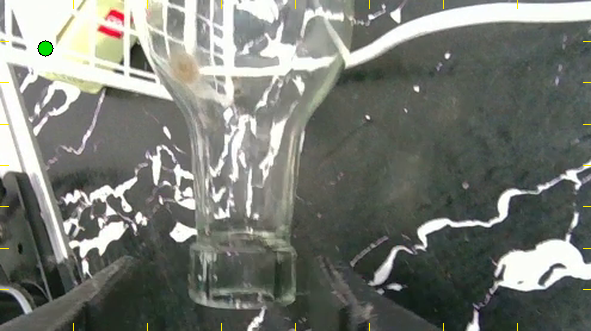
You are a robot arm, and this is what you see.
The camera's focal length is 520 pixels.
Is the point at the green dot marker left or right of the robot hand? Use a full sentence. With respect to the fingers, the point at the green dot marker is located on the left.
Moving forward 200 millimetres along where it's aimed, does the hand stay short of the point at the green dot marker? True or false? False
